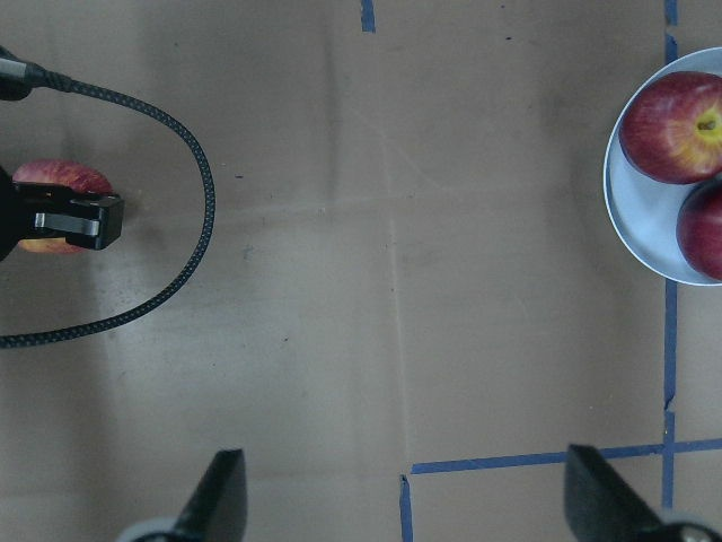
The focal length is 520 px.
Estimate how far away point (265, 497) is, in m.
0.478
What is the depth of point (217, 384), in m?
0.460
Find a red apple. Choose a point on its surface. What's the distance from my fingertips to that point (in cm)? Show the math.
Where the fingertips would meet: pixel (401, 460), depth ~ 16.0 cm
Red apple: pixel (670, 130), depth ~ 35.5 cm
Ahead = object depth - fingertip depth = 35.5 - 16.0 = 19.5 cm
Right of the fingertips ~ 19.7 cm
Down from the fingertips ~ -15.3 cm
Distance = sqrt(ahead**2 + right**2 + down**2) = sqrt(19.5**2 + 19.7**2 + (-15.3)**2) = 31.7 cm
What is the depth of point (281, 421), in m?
0.465
